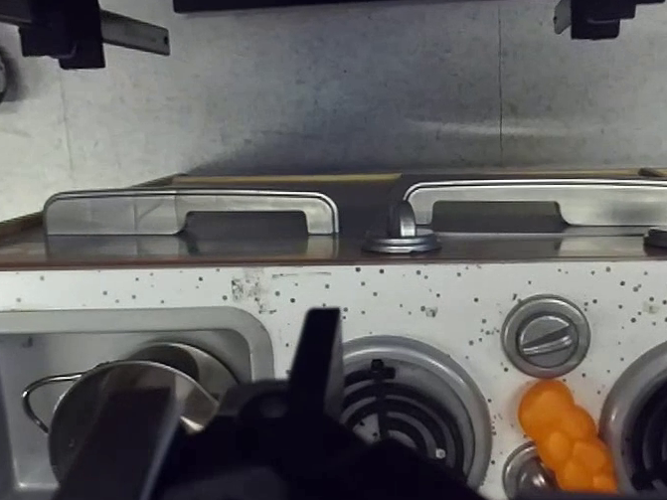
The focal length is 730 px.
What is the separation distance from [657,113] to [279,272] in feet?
2.353

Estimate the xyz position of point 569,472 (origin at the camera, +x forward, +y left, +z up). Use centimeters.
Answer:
(42.5, -14.2, -13.4)

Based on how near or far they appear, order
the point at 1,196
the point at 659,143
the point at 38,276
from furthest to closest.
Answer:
1. the point at 1,196
2. the point at 659,143
3. the point at 38,276

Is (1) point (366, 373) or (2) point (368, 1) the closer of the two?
(1) point (366, 373)

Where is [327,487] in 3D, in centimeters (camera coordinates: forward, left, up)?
(9.2, 0.1, -3.0)

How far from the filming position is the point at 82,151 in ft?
3.736

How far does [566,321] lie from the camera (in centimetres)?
43.1

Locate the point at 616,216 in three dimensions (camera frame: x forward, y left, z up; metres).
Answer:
(0.511, -0.206, 0.025)

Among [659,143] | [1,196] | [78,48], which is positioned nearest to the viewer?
[78,48]

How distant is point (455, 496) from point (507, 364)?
37.7 centimetres

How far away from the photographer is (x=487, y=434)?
0.453 m

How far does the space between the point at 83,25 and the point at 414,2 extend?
679 millimetres

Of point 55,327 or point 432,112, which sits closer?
point 55,327

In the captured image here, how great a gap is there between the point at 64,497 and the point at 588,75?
99.4 centimetres

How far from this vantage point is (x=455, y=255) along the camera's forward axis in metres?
0.462

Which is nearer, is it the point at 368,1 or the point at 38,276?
the point at 38,276

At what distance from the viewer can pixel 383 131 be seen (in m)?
1.048

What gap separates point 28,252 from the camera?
1.893ft

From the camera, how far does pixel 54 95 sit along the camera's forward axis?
112.8 cm

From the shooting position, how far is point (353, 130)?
1057mm

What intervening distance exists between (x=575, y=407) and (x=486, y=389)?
56mm

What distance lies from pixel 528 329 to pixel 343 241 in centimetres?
18.1

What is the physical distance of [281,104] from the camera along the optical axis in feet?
3.510
